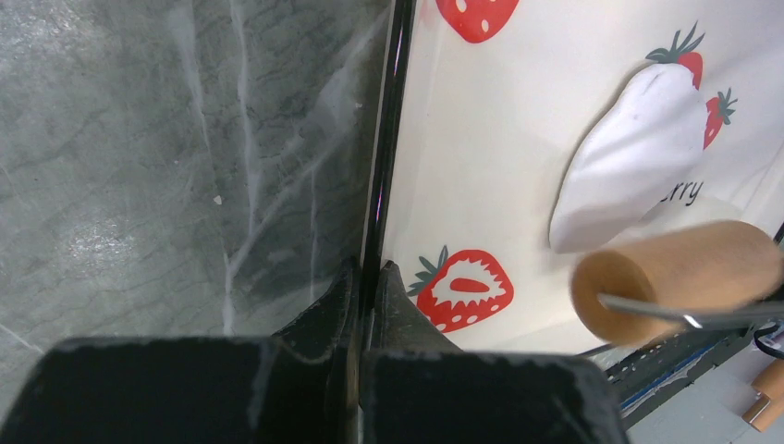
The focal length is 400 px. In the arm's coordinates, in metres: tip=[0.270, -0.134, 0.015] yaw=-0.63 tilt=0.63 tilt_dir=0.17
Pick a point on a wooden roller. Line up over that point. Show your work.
Wooden roller: pixel (706, 268)
Going straight down, the gripper lands at: (366, 261)
Error right in the picture ~ 0.126 m
Error up in the picture ~ -0.005 m
Picture right, in the arm's axes = (cos(yaw), sin(yaw)) = (cos(-0.63), sin(-0.63)) = (0.808, -0.589)
Picture up, in the arm's axes = (-sin(yaw), cos(yaw)) = (0.589, 0.808)
Move = error right * picture right + error up * picture up = 0.126 * (0.808, -0.589) + (-0.005) * (0.589, 0.808) = (0.099, -0.078) m
Target = tip + move = (0.270, -0.134) + (0.099, -0.078) = (0.369, -0.212) m
Distance to move = sqrt(0.099**2 + (-0.078)**2) = 0.126 m
Lined up before moving (within 0.02 m)? 0.126 >= 0.02, so no
